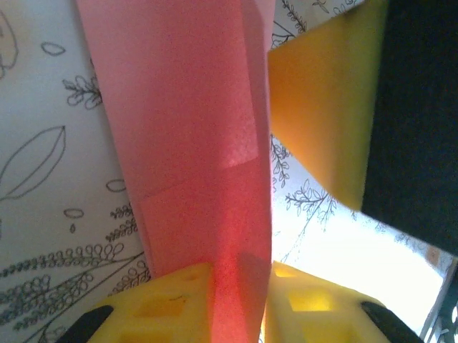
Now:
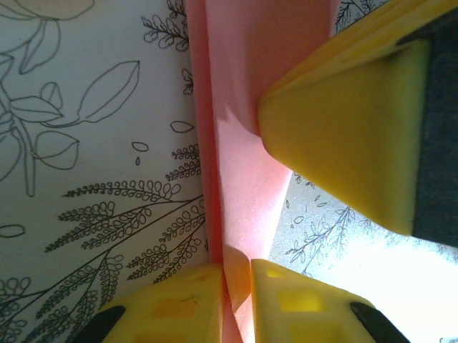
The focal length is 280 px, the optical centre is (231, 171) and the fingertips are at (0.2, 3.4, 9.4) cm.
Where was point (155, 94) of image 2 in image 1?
[86, 157]
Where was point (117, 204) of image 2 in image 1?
[53, 276]
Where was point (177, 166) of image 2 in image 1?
[117, 225]
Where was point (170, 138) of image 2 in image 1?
[107, 198]
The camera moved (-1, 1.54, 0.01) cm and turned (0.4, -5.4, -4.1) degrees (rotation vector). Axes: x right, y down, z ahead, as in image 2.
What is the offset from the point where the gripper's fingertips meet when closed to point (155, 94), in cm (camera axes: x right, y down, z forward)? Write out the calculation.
Match in image 1: (86, 157)
Lens distortion: small
Without the rotation = (86, 157) rotated by (-0.4, 5.4, 4.1) degrees = (119, 151)
Shift in y = 151 - 94 = 57 px
Pixels from centre = 151 - 171 = -20 px
Depth = (focal length * move down - pixels from centre * move ahead) / shift = (280 * 1.54 - (-20) * 0.01) / 57 = (431.2 - (-0.2)) / 57 = 431.4 / 57 = 7.6 cm
Right of the camera = (x - centre x) * depth / focal length = (155 - 231) * 7.6 / 280 = -2.1 cm
Down from the camera = (y - centre y) * depth / focal length = (94 - 171) * 7.6 / 280 = -2.1 cm
From the fingertips = (right, down, depth) - fingertips = (-2.1, -2.1, 7.6) - (0.2, 3.4, 9.4) = (-2.3, -5.5, -1.8) cm
If I closed now, would that point be between the fingertips? no
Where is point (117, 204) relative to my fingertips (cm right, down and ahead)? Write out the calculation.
Match in image 1: (53, 276)
Lens distortion: small
Without the rotation = (53, 276) rotated by (-0.4, 5.4, 4.1) degrees = (81, 261)
Shift in y = 261 - 204 = 57 px
Pixels from centre = 261 - 171 = 90 px
Depth = (focal length * move down - pixels from centre * move ahead) / shift = (280 * 1.54 - 90 * 0.01) / 57 = (431.2 - 0.9) / 57 = 430.3 / 57 = 7.5 cm
Right of the camera = (x - centre x) * depth / focal length = (117 - 231) * 7.5 / 280 = -3.1 cm
Down from the camera = (y - centre y) * depth / focal length = (204 - 171) * 7.5 / 280 = 0.9 cm
From the fingertips = (right, down, depth) - fingertips = (-3.1, 0.9, 7.5) - (0.2, 3.4, 9.4) = (-3.3, -2.5, -1.9) cm
If I closed now, would that point be between the fingertips? no
